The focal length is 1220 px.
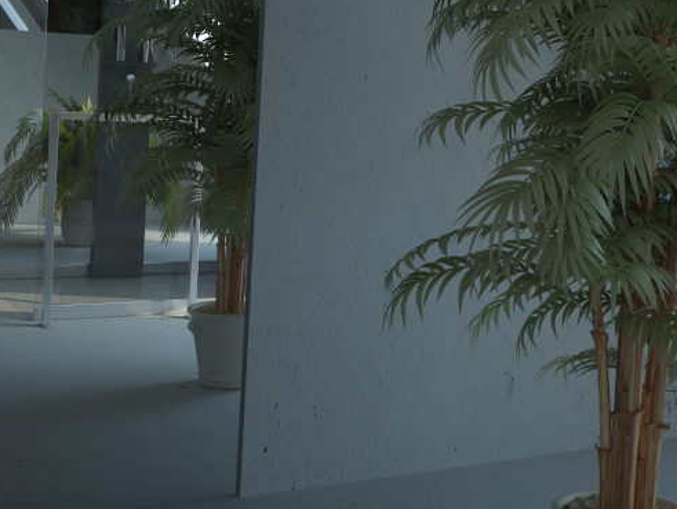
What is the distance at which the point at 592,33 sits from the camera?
7.50 ft

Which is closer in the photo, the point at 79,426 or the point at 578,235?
the point at 578,235

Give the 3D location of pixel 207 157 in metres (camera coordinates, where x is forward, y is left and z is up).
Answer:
(3.04, 0.32, 0.24)

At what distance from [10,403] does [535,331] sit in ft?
4.76

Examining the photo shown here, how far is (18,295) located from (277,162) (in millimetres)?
686

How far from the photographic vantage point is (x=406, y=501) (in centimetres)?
320

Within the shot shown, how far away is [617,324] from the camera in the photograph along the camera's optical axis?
7.25 feet

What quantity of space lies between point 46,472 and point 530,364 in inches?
53.5

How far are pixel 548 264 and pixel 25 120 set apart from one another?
140cm

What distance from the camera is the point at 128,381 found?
9.99ft

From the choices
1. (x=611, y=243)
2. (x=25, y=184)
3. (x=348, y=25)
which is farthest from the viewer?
(x=348, y=25)

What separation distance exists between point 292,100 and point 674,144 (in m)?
1.14

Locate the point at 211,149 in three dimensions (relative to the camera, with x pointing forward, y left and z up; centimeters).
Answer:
(304, 31, 26)

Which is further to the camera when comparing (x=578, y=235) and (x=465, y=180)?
(x=465, y=180)

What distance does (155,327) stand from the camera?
305 cm

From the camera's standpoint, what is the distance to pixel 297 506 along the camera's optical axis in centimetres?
315

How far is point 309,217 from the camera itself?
10.4 feet

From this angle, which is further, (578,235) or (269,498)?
(269,498)

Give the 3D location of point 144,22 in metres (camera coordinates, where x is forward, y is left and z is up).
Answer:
(2.92, 0.46, 0.55)

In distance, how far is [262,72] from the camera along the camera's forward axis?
3.05 metres

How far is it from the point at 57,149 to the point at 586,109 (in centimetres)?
124

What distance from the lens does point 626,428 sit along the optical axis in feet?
7.64

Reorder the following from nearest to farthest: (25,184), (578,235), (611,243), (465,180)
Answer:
(578,235), (611,243), (25,184), (465,180)
